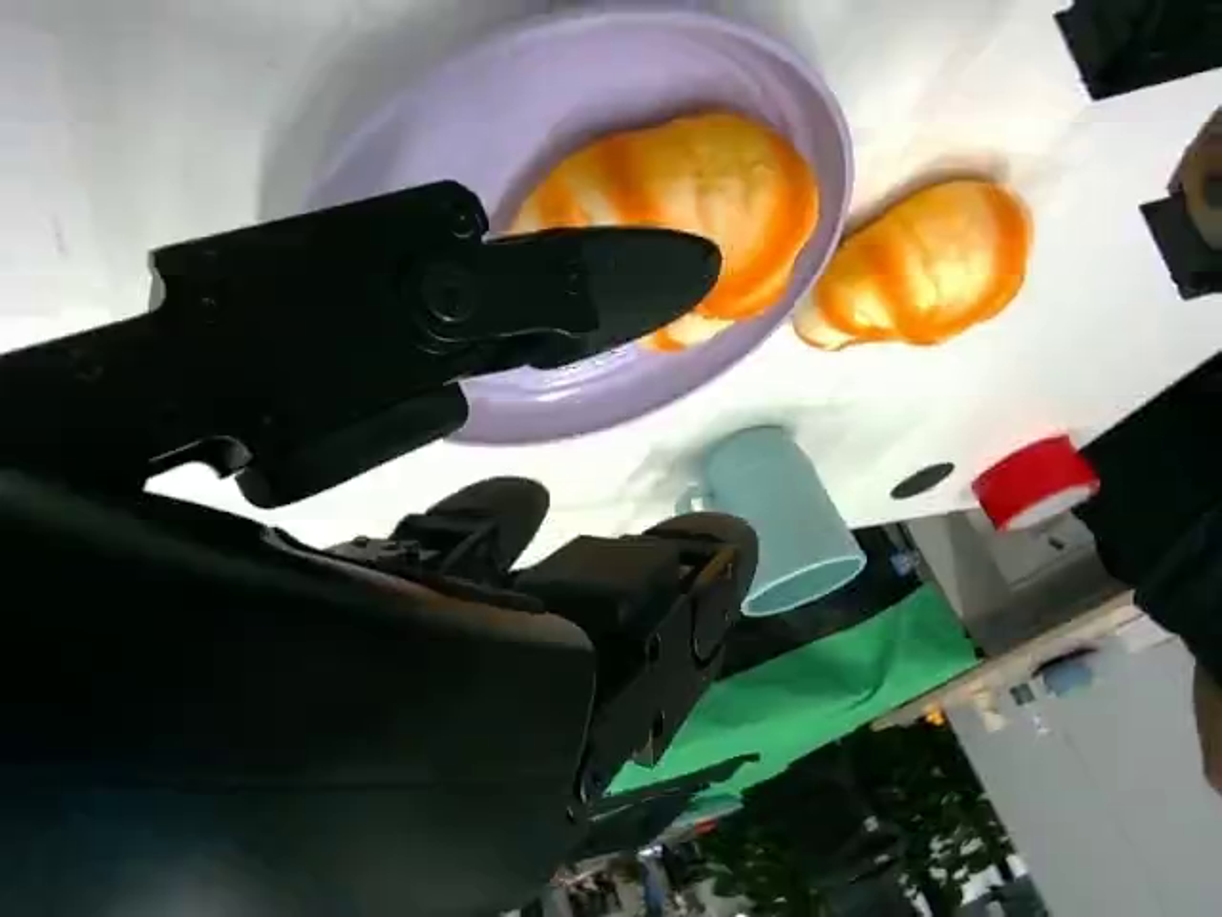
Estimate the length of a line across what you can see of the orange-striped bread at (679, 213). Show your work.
Real size ≈ 8.4 cm
Edges: (593, 140), (779, 297)
Apparent size = √((779 - 593)² + (297 - 140)²) = 243 px
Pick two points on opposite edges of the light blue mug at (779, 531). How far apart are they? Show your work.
Real size ≈ 11.5 cm
Edges: (734, 432), (811, 601)
Apparent size = √((811 - 734)² + (601 - 432)²) = 186 px
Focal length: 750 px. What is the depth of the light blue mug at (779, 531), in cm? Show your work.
Depth = focal length · real size / apparent size = 750 · 11.5 / 186 = 46.4 cm
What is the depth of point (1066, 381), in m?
0.557
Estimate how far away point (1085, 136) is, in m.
0.320
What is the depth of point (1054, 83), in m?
0.286
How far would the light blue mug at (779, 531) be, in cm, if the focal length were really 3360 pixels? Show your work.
Depth = focal length · real size / apparent size = 3360 · 11.5 / 186 = 207.7 cm
